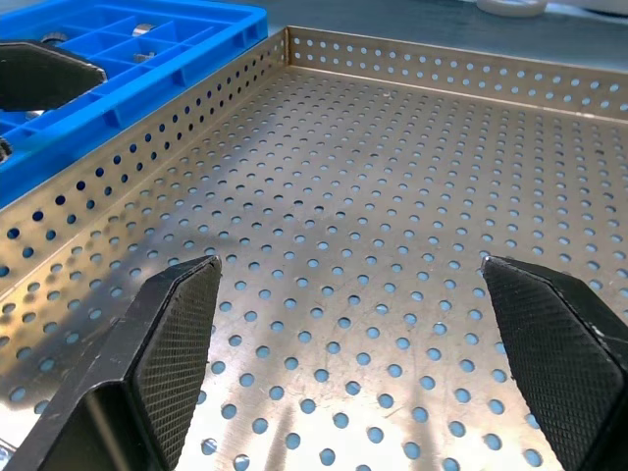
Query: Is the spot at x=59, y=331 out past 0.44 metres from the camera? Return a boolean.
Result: False
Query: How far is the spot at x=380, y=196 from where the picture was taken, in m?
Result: 0.269 metres.
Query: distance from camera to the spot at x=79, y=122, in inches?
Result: 8.7 inches.
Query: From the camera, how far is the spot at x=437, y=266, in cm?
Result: 22.6 centimetres.
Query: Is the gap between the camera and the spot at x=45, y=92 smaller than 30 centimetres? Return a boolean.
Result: True
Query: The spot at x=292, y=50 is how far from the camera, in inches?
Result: 16.6 inches.
